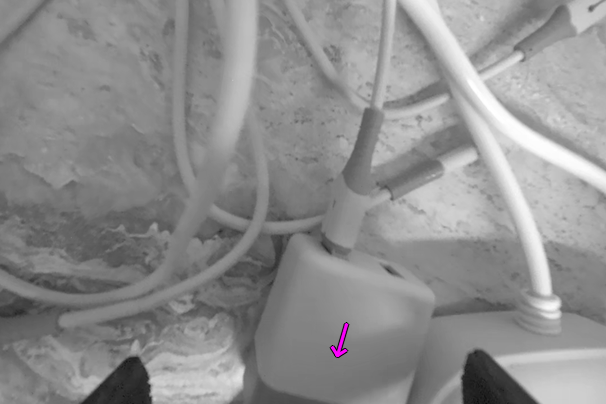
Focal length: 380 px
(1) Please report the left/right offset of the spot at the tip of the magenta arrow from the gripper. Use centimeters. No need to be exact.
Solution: right 1
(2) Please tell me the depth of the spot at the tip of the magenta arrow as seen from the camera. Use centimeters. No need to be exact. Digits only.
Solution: 10
